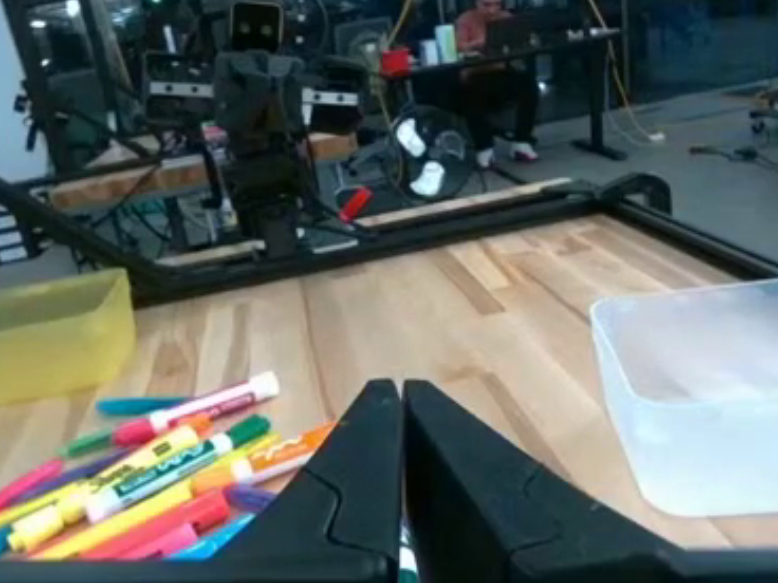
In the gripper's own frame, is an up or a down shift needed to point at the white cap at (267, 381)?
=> down
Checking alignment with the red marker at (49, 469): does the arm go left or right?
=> left
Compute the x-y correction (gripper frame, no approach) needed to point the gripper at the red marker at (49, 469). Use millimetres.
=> left by 202 mm, down by 203 mm
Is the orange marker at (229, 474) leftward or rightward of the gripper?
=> left
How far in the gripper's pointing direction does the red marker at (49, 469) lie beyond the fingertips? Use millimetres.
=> ~281 mm
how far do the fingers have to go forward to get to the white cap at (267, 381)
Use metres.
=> ~0.355 m
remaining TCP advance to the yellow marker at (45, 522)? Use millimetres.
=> ~223 mm
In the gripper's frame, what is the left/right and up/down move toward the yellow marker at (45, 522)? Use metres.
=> left by 0.181 m, down by 0.198 m
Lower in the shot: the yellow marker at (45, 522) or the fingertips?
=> the yellow marker at (45, 522)
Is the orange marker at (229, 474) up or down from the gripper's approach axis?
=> down
